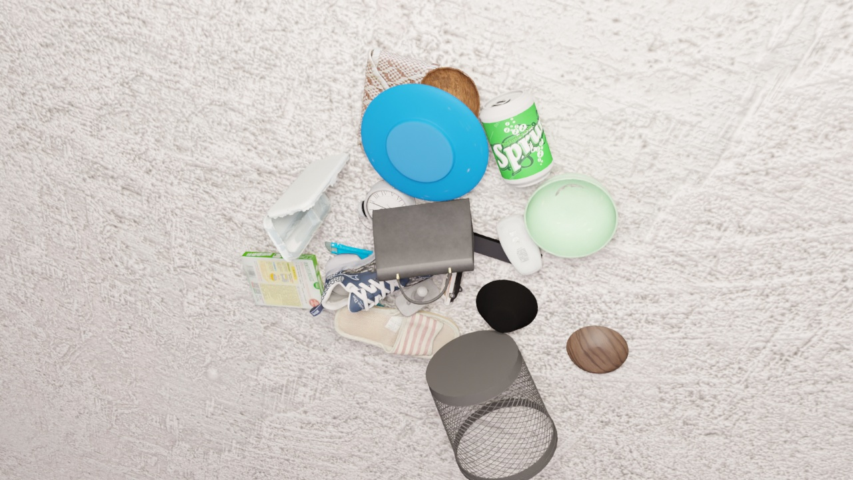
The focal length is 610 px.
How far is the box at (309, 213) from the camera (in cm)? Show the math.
Opposite edges: (346, 153), (279, 253)
True size parallel to the image plane ~ 21.3 cm
Size in the image = sqrt((346 - 279)**2 + (253 - 153)**2) = 120 px
Distance = focal length * true size / size in the image = 610 * 21.3 / 120 = 108.3 cm
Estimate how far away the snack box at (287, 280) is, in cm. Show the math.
Opposite edges: (246, 277), (322, 281)
True size parallel to the image plane ~ 16.6 cm
Size in the image = sqrt((322 - 246)**2 + (281 - 277)**2) = 76 px
Distance = focal length * true size / size in the image = 610 * 16.6 / 76 = 133.2 cm
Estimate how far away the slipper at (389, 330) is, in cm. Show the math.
Opposite edges: (334, 317), (460, 334)
True size parallel to the image plane ~ 26.1 cm
Size in the image = sqrt((460 - 334)**2 + (334 - 317)**2) = 127 px
Distance = focal length * true size / size in the image = 610 * 26.1 / 127 = 125.4 cm
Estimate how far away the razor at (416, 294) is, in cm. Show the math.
Opposite edges: (395, 306), (442, 281)
True size parallel to the image plane ~ 10.1 cm
Size in the image = sqrt((442 - 395)**2 + (306 - 281)**2) = 53 px
Distance = focal length * true size / size in the image = 610 * 10.1 / 53 = 116.2 cm
